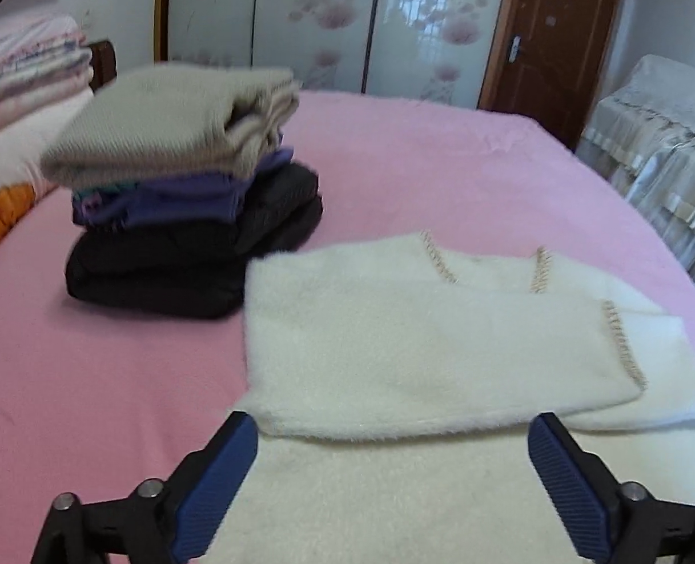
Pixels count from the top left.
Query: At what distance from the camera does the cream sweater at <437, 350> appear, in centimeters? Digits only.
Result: 29.9
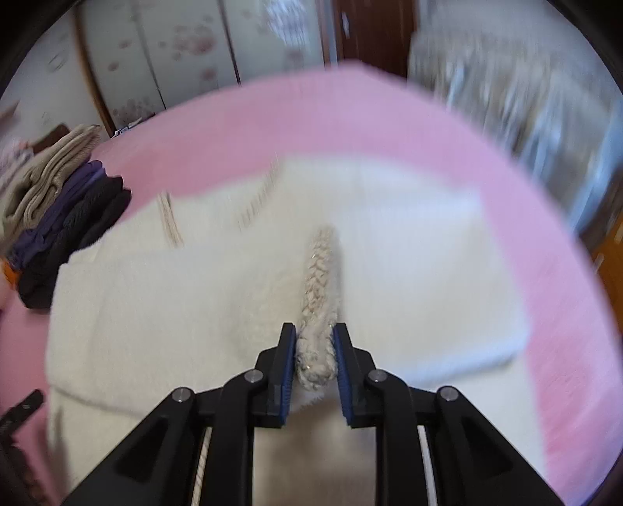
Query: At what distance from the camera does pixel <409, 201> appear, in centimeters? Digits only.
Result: 24.1
